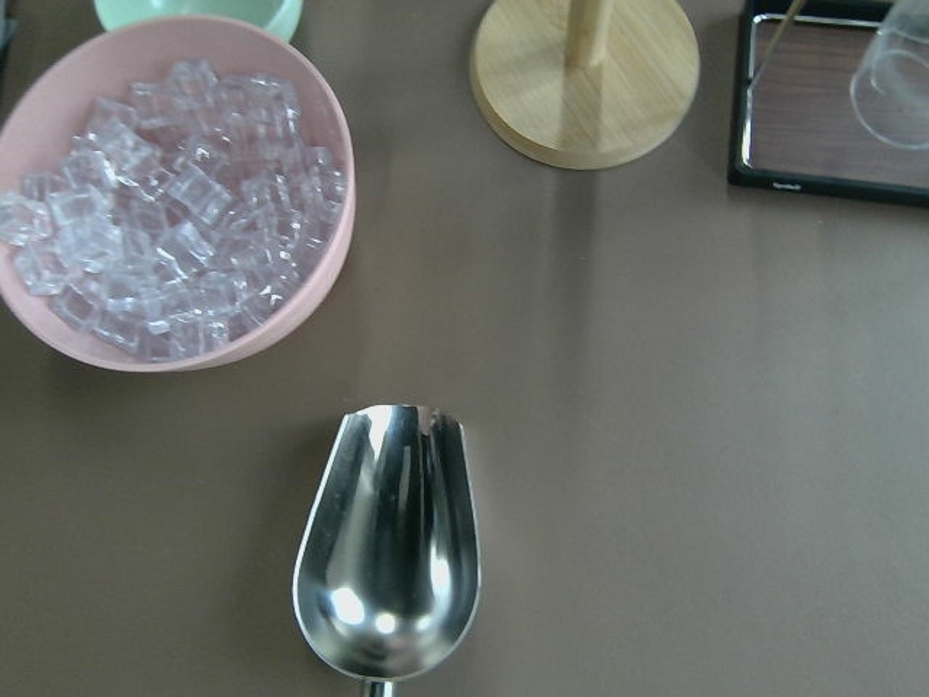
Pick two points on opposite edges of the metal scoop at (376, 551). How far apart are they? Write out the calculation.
Actual size ≈ 9.6 cm
Opposite edges: (299, 551), (478, 551)
Apparent size = 478 - 299 = 179 px
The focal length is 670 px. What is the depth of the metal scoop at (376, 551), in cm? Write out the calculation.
Depth = focal length × actual size / apparent size = 670 × 9.6 / 179 = 35.9 cm
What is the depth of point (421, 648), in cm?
34.6
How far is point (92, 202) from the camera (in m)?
0.39
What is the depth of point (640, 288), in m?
0.42
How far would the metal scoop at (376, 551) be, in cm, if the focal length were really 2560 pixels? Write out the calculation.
Depth = focal length × actual size / apparent size = 2560 × 9.6 / 179 = 137.3 cm
